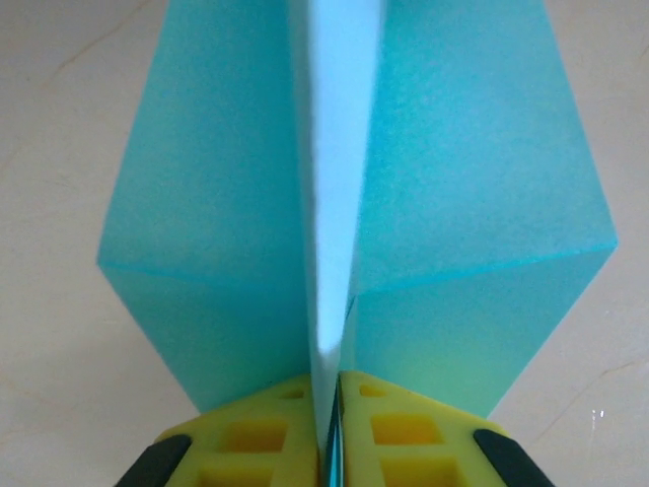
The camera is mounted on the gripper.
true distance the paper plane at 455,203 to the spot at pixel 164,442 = 75 millimeters
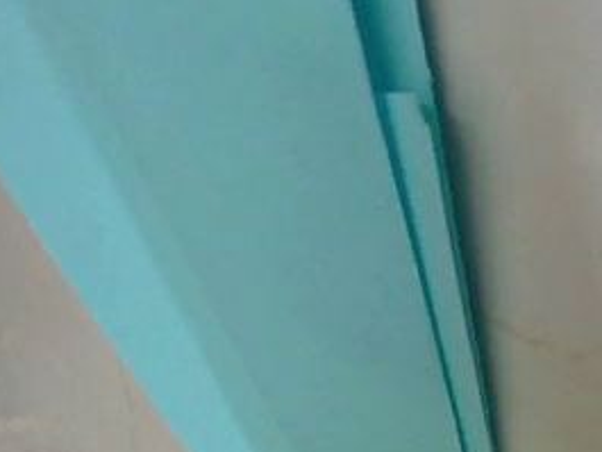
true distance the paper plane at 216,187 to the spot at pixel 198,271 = 13 millimeters
